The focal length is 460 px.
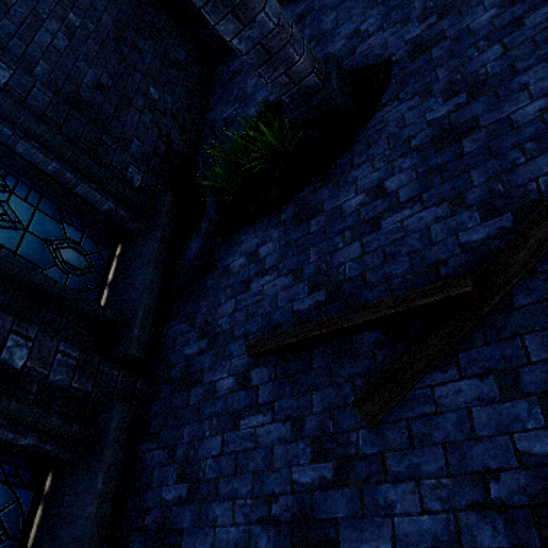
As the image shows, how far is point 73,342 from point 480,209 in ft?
12.7

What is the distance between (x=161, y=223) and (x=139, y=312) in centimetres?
136

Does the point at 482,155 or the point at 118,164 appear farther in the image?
the point at 118,164

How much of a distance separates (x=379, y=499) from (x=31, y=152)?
4901 millimetres

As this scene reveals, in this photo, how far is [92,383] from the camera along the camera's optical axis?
4489 millimetres

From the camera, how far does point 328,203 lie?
4812 millimetres

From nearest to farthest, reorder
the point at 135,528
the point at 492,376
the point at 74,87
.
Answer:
the point at 492,376
the point at 135,528
the point at 74,87

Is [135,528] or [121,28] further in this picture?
[121,28]

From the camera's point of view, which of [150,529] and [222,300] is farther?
[222,300]

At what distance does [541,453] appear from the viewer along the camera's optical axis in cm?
257

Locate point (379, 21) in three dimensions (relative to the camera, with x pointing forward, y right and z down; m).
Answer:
(6.06, 1.25, -3.11)

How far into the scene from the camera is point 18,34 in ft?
18.3

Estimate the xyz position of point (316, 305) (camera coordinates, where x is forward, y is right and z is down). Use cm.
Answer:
(416, 35, 29)

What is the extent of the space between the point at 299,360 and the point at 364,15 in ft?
16.0

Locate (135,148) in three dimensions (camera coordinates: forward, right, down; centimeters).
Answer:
(655, -202, -179)

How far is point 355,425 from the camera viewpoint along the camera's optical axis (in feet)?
10.8

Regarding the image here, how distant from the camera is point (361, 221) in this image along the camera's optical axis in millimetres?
4365

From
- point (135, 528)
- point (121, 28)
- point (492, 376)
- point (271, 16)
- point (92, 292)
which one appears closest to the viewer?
point (492, 376)

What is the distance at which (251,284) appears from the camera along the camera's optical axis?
4932 millimetres

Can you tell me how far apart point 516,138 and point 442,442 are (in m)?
2.34

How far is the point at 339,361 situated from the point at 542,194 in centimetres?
179

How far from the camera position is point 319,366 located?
3.78 meters

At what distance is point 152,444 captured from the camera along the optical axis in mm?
4604
